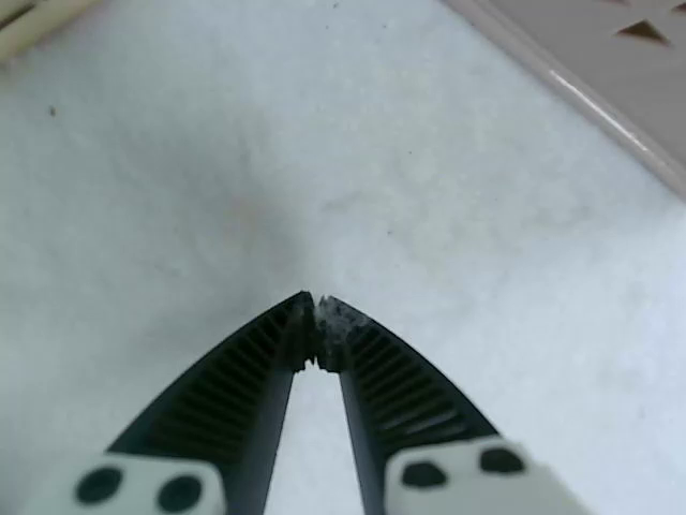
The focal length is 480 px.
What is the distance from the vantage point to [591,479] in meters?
0.162

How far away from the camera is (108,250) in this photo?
12.9 cm

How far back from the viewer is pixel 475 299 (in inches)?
6.12

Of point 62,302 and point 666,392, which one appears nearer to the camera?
point 62,302

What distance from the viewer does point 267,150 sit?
140mm

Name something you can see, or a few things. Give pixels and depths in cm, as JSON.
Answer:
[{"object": "beige basket", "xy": [600, 53], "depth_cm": 13.7}, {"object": "white table", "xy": [429, 205], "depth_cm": 15.2}]

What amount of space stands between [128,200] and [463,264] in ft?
0.330

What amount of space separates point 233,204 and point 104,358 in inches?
2.10

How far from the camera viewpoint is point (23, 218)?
0.405 feet

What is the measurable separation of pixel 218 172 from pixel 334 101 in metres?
0.040

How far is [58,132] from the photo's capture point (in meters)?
0.126

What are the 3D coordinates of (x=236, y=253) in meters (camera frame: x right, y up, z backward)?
(-0.033, 0.001, -0.138)

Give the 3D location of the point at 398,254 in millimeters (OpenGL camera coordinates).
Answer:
(14, 1, -149)

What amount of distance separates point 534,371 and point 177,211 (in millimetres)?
122

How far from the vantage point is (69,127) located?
126 millimetres

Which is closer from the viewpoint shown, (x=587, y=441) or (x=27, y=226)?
(x=27, y=226)

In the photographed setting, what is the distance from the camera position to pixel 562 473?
0.161 m
